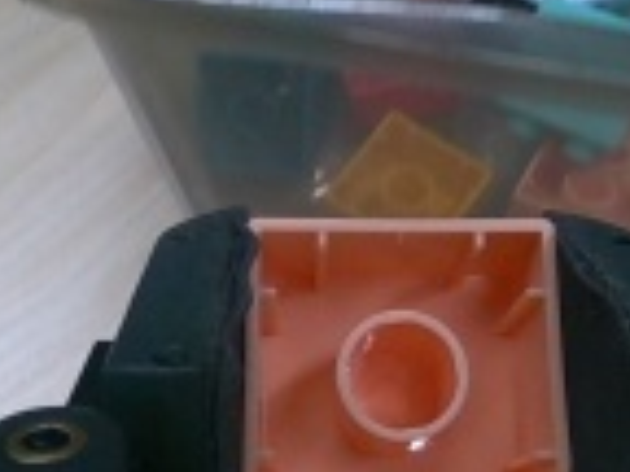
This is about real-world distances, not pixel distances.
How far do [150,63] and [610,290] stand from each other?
0.12 metres

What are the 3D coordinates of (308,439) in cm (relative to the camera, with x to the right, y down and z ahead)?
(-0.1, 2.1, 9.6)

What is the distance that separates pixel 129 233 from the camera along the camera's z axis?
0.881 ft

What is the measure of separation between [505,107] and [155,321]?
0.321 ft

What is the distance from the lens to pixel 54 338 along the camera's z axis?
0.25m

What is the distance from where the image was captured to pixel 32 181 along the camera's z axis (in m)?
0.28

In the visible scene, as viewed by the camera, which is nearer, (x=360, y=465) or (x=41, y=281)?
(x=360, y=465)

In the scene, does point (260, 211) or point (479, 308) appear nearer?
point (479, 308)

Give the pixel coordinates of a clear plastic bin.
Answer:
(614, 89)

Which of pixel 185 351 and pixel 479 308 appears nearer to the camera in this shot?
pixel 185 351

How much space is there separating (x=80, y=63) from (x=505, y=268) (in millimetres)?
221

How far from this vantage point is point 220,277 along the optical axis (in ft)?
0.30

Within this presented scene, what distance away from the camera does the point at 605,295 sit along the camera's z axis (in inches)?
3.42

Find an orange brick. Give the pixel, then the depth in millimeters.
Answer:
(395, 404), 100 millimeters

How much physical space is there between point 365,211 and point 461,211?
0.91 inches

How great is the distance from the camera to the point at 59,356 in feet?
0.83

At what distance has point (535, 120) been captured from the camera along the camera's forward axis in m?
0.17

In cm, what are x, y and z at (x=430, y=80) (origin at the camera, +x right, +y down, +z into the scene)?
(1.7, -2.3, 14.1)

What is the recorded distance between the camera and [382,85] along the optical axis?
0.17 meters
